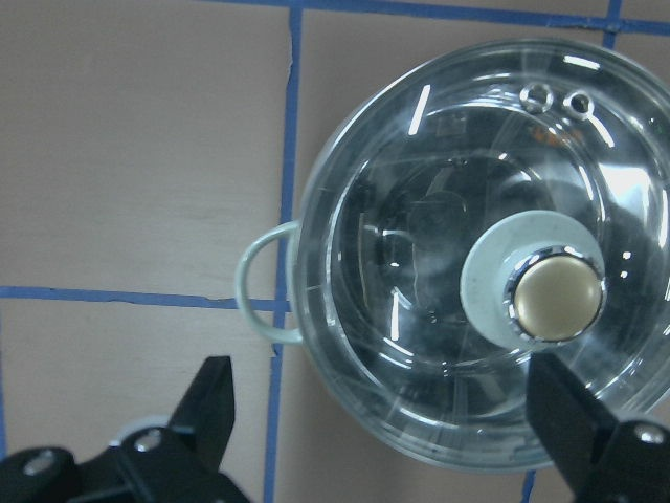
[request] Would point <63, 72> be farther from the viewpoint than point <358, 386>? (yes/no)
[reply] Yes.
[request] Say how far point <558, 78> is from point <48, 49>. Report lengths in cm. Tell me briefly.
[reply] Around 35.5 centimeters, point to point.
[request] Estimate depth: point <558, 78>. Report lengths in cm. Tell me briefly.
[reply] Maybe 26.9 centimeters.
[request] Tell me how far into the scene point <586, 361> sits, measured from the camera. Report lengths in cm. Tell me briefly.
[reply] I'd say 31.1 centimeters.
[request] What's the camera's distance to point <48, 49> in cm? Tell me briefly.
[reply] 36.3 centimeters or so.
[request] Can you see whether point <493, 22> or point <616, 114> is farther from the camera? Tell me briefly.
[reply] Point <493, 22>, I'd say.
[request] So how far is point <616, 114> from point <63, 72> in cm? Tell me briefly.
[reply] It comes to 38.0 centimeters.
